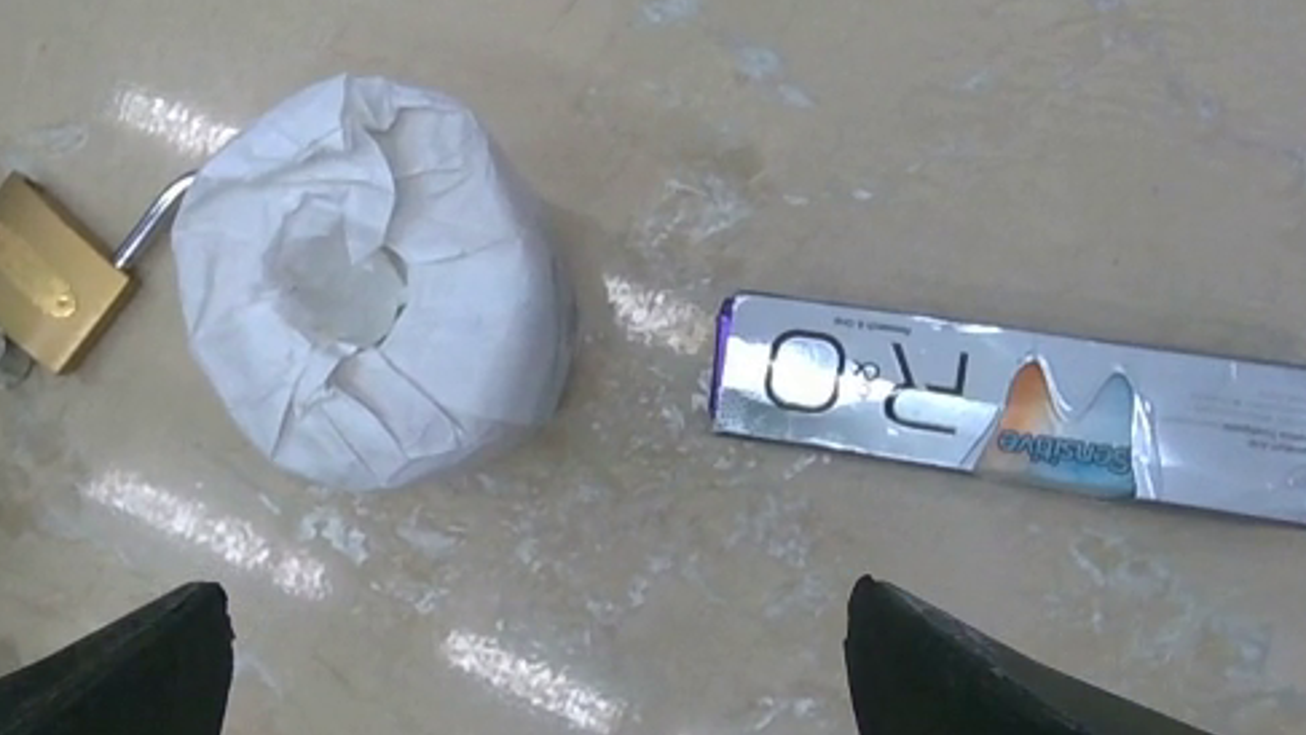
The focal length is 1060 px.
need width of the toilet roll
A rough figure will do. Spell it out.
one hundred three millimetres
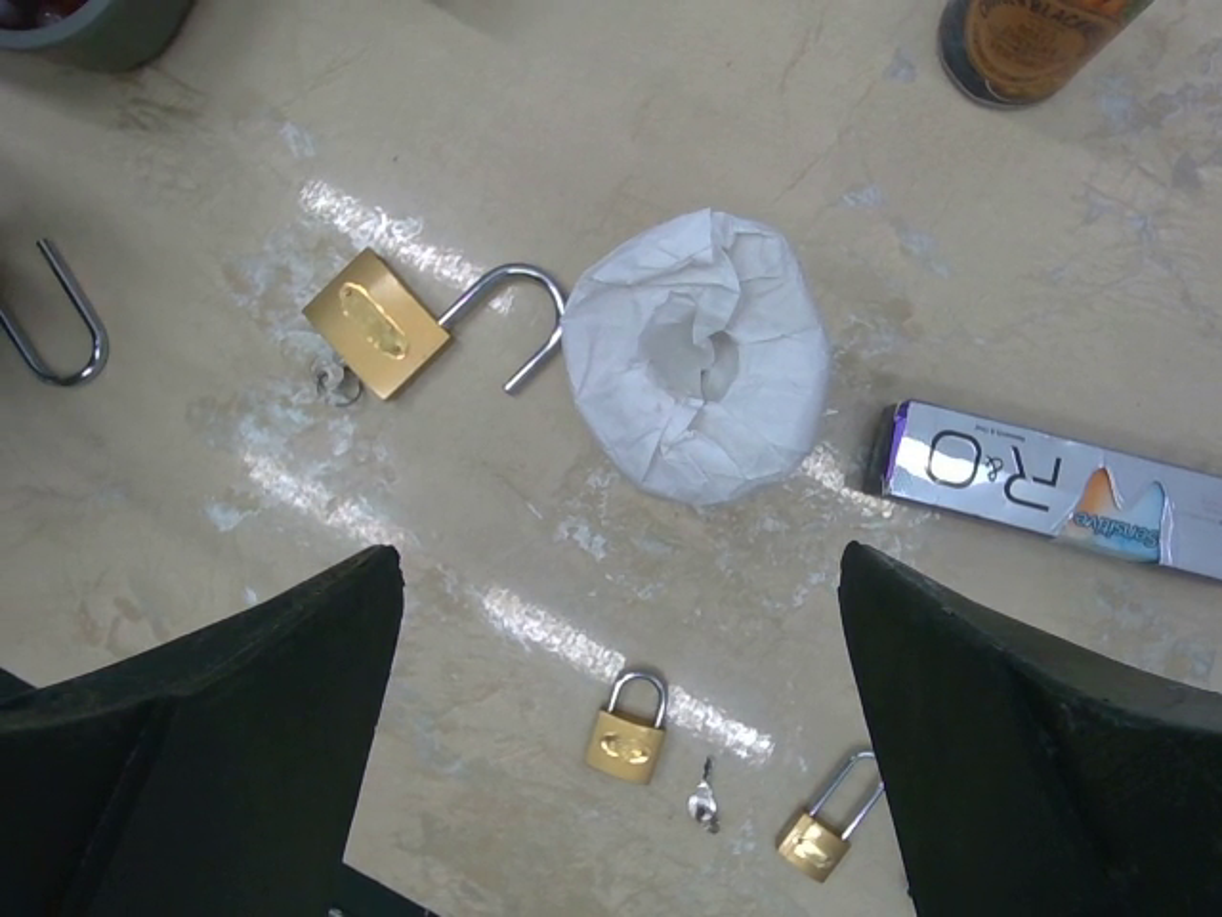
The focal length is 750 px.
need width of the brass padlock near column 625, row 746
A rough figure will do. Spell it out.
thirty-six millimetres
